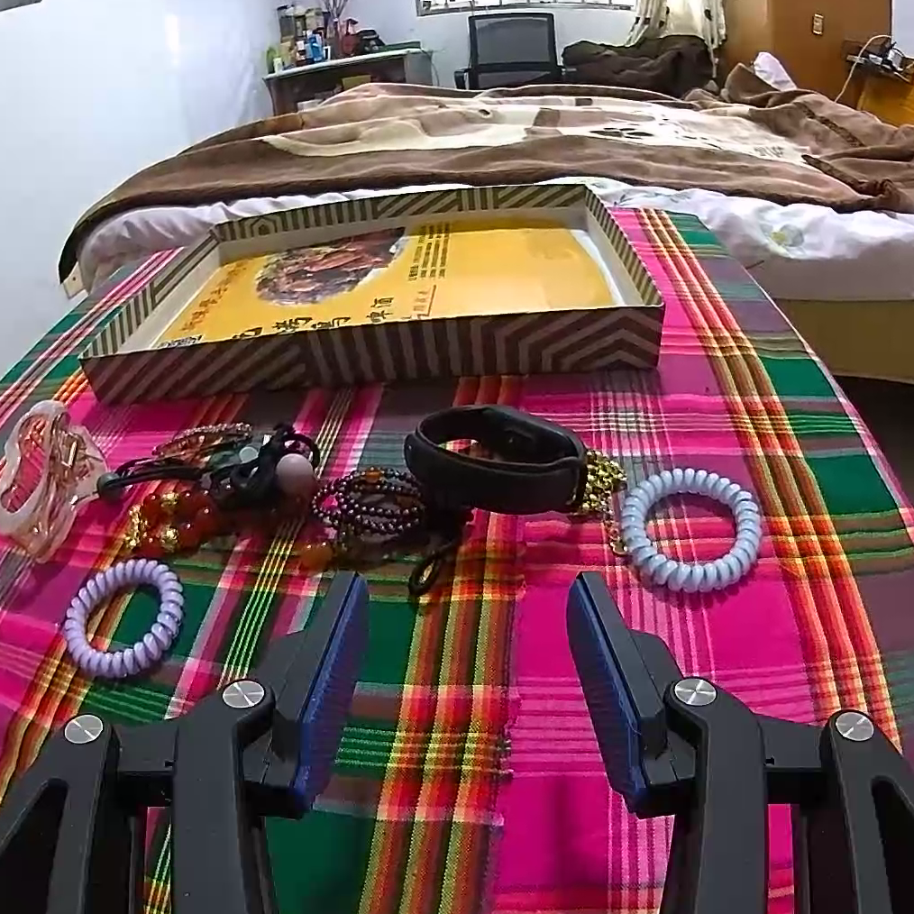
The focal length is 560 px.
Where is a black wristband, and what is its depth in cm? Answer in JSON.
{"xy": [540, 467], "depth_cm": 18.0}
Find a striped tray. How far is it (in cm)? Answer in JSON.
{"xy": [124, 370], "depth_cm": 26.6}
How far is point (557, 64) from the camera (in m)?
2.21
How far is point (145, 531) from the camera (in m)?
0.20
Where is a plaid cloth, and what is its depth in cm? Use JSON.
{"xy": [455, 870], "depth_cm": 11.0}
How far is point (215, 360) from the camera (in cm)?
26.2
